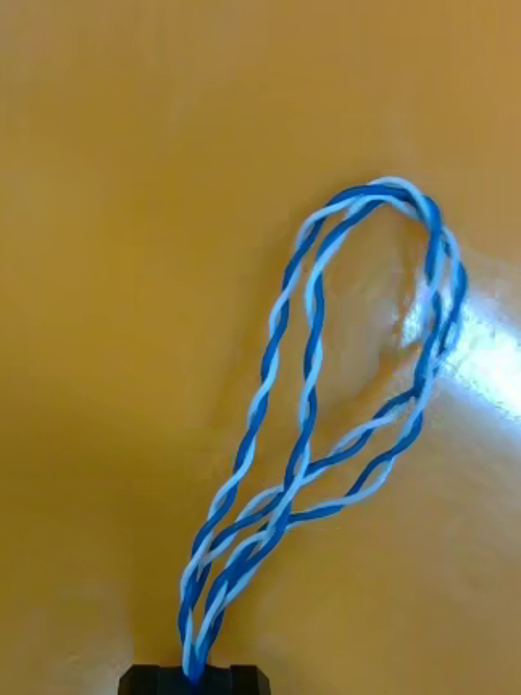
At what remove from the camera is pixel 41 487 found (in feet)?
0.330

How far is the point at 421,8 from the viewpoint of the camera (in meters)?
0.096

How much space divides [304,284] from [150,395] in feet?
0.098

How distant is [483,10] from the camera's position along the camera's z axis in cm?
9.7

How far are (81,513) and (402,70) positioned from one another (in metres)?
0.085

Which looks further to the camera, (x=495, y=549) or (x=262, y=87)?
(x=495, y=549)

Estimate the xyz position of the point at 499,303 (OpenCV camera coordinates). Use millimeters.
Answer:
(38, -7, 107)

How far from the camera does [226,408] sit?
10.3 cm

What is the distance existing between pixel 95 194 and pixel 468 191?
57 millimetres

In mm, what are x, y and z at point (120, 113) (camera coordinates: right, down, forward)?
(-20, -34, 92)

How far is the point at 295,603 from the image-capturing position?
0.368ft

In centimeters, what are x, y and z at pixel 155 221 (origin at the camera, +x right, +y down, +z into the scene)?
(-1.6, -1.9, 9.5)

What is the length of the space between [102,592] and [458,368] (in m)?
0.071

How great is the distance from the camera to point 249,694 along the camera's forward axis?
0.329ft

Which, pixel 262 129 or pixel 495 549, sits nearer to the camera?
pixel 262 129

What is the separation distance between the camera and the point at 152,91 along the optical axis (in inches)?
3.62

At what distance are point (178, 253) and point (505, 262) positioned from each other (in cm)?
5.2

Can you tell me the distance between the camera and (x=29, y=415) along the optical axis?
0.098 meters

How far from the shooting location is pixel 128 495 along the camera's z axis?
103 mm
